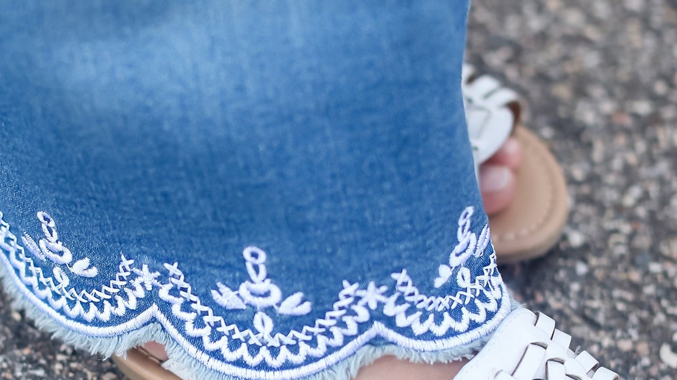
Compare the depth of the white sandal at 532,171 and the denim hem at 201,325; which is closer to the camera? The denim hem.
